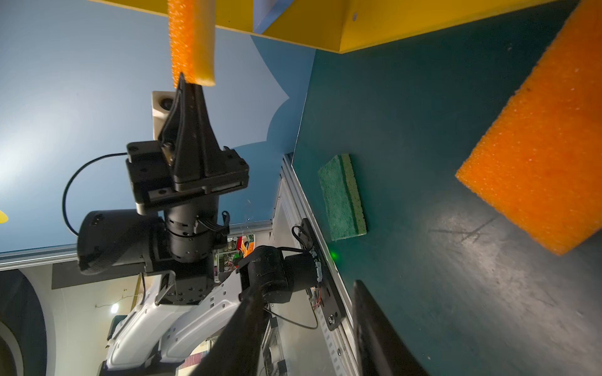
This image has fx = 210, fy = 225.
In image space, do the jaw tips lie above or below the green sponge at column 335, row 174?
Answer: Below.
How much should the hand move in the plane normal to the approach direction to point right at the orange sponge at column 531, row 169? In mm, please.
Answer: Right by 138 mm / up by 32 mm.
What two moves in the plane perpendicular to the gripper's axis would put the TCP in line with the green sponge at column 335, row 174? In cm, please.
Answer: Right by 5.4 cm / down by 6.4 cm.
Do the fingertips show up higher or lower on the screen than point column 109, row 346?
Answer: Higher.
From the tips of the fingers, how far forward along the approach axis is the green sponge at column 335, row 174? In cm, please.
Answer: 23.0 cm.
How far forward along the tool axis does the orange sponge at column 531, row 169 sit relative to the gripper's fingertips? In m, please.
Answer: 0.050 m.
